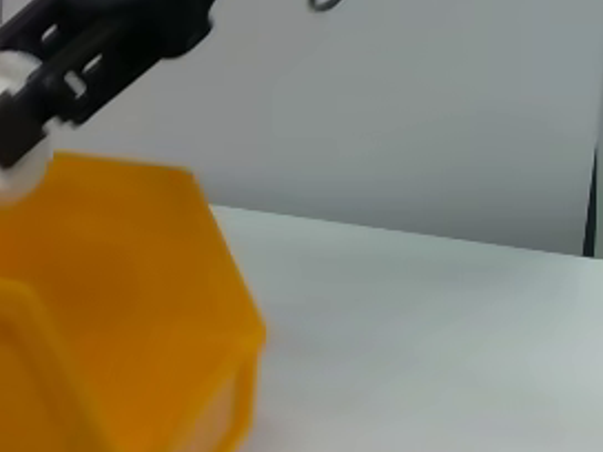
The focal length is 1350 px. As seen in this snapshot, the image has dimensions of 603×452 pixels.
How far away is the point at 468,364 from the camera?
666 mm

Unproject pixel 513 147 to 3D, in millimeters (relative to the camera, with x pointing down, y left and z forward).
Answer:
(-51, -137, 871)

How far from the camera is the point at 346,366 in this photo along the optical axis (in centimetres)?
65.4

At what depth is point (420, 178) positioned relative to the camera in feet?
2.92

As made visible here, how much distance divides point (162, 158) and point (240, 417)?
430 mm

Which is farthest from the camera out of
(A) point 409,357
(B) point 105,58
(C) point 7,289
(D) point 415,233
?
(D) point 415,233

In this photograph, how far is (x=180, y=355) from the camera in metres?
0.52

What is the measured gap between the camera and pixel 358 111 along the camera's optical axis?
0.88 m

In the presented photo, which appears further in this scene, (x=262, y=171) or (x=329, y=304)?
(x=262, y=171)

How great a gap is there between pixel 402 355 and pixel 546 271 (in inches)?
6.72

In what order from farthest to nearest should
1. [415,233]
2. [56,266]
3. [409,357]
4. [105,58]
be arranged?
[415,233], [409,357], [56,266], [105,58]

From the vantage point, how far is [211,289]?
0.51m

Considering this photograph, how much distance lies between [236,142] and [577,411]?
357 mm

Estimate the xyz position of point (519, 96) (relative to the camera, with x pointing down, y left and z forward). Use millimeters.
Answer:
(-83, -140, 862)

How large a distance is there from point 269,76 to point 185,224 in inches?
15.47

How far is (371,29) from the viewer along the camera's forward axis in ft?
2.85

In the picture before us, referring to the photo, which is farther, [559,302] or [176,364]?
[559,302]

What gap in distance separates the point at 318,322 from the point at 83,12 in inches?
11.17

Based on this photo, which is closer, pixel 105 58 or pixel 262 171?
pixel 105 58

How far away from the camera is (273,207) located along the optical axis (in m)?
0.91

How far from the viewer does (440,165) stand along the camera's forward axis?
884 mm

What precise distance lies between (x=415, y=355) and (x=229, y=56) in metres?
0.30

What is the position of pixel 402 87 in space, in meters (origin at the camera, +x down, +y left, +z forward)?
(-0.090, -0.066, 0.874)
